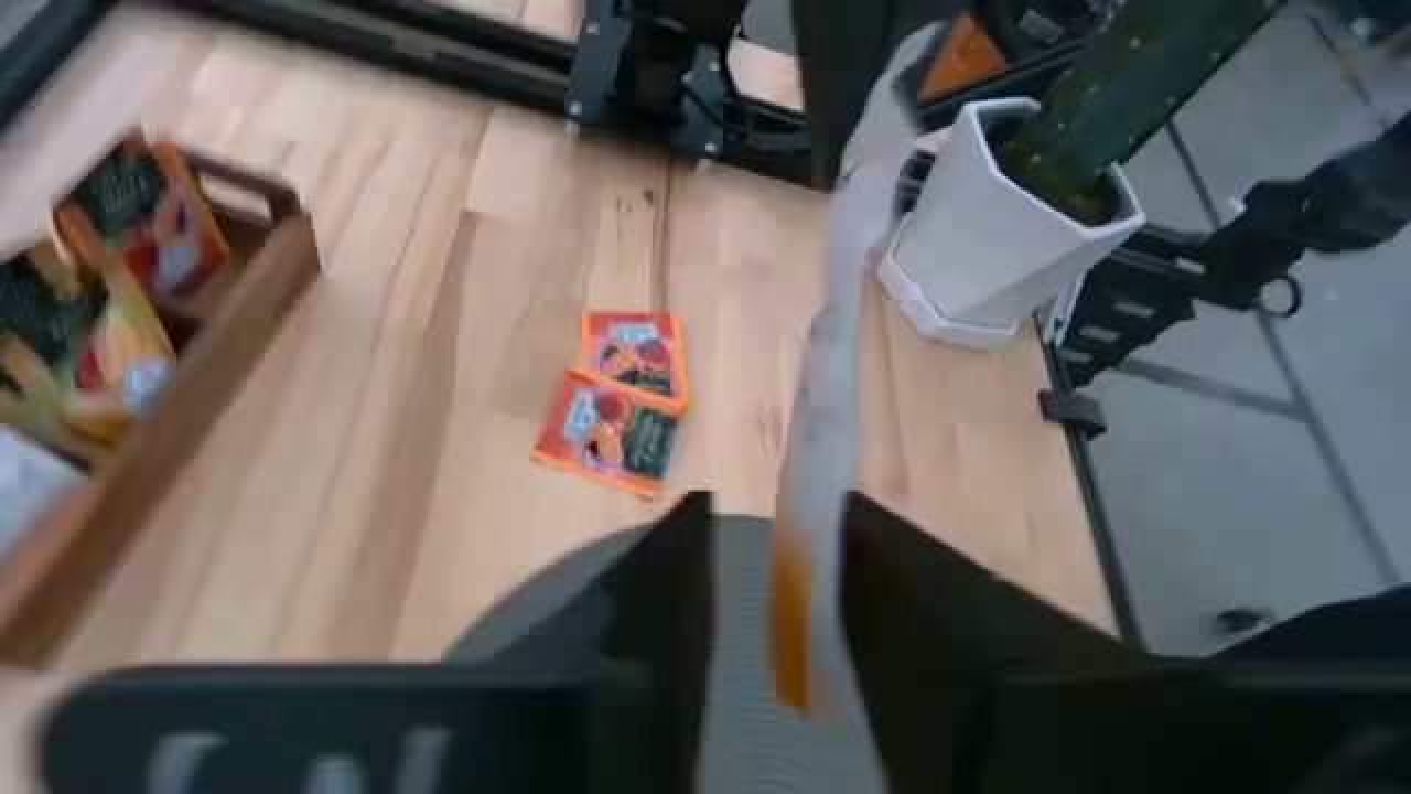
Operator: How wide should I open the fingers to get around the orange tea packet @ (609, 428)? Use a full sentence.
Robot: Edge to edge, the orange tea packet @ (609, 428) spans 7.5 cm.
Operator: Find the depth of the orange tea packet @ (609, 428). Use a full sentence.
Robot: The orange tea packet @ (609, 428) lies at roughly 43.0 cm from the camera.
